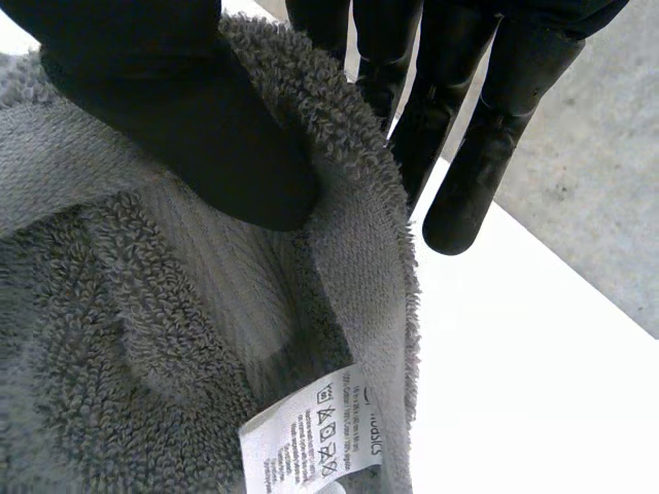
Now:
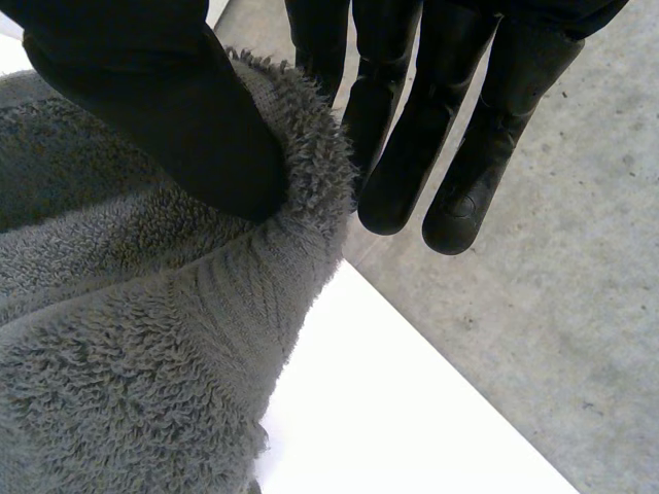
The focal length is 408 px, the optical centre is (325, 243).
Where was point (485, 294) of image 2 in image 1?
[584, 156]
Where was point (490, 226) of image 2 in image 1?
[595, 69]
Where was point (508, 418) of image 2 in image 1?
[607, 295]
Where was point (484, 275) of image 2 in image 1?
[583, 132]
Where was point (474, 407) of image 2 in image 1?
[567, 283]
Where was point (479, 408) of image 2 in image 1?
[573, 284]
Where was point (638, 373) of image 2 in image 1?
out of view
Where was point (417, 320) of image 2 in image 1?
[498, 195]
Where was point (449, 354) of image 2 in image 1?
[537, 229]
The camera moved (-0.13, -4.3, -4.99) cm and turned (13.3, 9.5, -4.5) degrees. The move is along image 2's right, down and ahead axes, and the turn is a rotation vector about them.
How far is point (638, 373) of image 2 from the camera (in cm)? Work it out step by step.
Same point in image 1: out of view, so can't triangulate
Depth ≈ 56.9 cm
